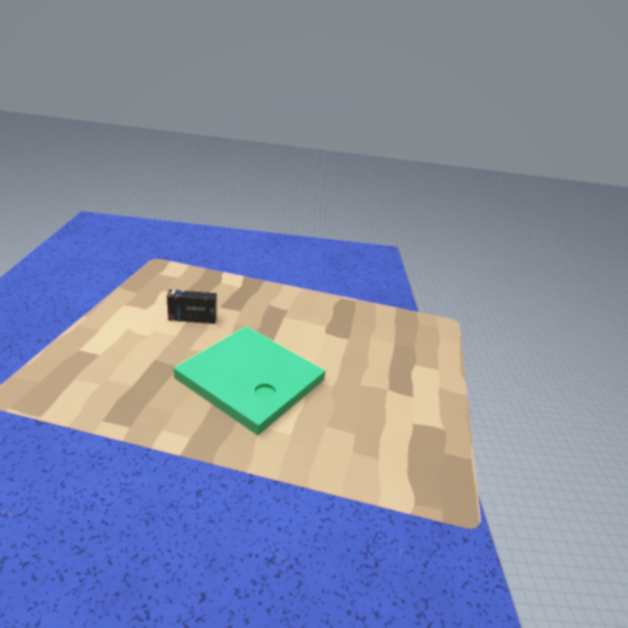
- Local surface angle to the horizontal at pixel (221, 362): 0°
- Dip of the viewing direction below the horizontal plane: 33°
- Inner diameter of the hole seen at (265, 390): 2.0 cm
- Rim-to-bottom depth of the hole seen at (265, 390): 0.5 cm
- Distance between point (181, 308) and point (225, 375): 12.0 cm
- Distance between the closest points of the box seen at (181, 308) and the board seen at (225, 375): 3.9 cm
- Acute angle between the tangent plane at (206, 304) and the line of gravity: 2°
